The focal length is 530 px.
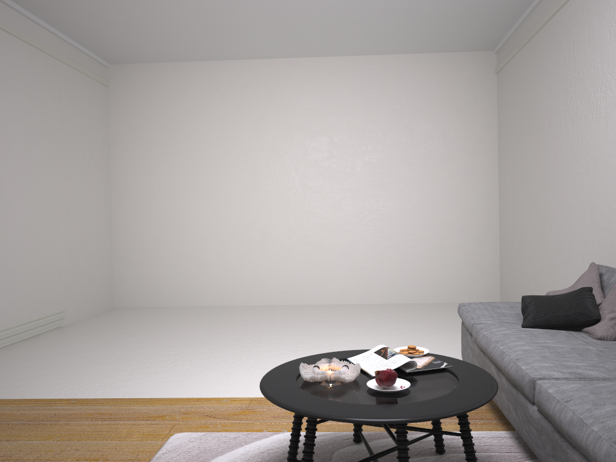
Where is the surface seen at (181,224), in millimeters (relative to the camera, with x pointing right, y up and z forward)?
(-1942, 91, 7025)

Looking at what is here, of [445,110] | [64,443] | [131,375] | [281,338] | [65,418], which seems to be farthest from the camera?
[445,110]

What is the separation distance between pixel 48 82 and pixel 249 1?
2.37 metres

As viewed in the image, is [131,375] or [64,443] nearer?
[64,443]

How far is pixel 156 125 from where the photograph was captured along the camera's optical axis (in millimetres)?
7014

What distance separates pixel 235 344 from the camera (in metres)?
4.76

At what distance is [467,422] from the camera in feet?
6.70

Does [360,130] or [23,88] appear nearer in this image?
[23,88]

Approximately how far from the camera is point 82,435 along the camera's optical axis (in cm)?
275

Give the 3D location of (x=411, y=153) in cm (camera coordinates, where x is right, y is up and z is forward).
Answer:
(106, 101, 687)

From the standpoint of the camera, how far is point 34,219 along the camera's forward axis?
17.6 ft

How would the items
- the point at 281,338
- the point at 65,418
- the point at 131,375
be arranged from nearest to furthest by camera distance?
1. the point at 65,418
2. the point at 131,375
3. the point at 281,338

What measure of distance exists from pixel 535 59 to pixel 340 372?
14.7 ft

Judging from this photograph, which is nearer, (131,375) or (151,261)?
(131,375)

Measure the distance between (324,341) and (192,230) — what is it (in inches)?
118

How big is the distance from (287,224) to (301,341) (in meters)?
2.42

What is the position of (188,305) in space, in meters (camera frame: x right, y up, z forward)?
(-1.86, -0.98, 7.04)

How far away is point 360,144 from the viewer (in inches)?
272

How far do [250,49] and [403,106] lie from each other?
6.74 feet

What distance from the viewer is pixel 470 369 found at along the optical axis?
2239 millimetres

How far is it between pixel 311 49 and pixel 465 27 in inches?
73.1

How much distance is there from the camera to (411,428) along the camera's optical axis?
2.12m

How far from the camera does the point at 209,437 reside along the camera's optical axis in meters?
2.67
